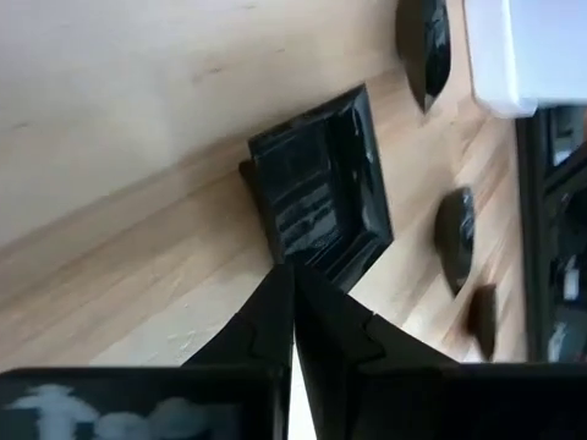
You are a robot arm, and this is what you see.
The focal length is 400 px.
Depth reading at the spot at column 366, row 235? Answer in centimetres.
roughly 14.9 cm
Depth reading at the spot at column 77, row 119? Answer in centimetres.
roughly 7.9 cm
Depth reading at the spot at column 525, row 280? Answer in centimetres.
roughly 42.9 cm
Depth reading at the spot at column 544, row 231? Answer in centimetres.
roughly 40.3 cm
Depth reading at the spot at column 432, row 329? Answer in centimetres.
roughly 24.0 cm
